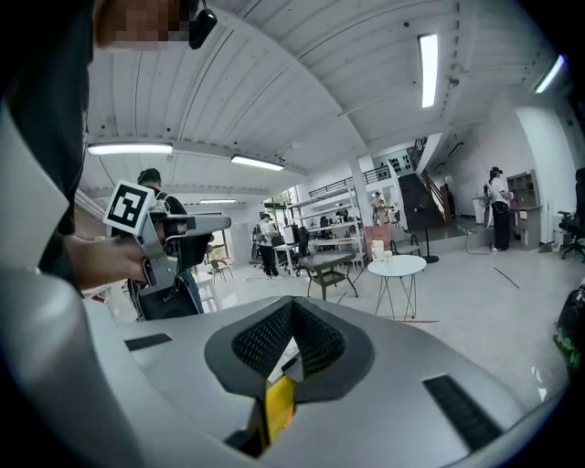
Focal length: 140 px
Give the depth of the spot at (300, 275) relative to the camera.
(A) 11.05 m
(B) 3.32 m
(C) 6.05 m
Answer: (B) 3.32 m
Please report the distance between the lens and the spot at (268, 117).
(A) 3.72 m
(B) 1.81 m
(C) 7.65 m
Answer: (B) 1.81 m
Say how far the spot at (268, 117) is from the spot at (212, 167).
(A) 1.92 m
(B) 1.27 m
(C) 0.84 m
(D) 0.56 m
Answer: (A) 1.92 m
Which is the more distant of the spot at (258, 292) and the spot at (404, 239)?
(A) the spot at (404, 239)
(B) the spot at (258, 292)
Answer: (B) the spot at (258, 292)
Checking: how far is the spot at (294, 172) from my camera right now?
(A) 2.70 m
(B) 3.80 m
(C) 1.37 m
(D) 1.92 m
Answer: (B) 3.80 m
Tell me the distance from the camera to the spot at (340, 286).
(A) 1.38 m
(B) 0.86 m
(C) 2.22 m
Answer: (C) 2.22 m
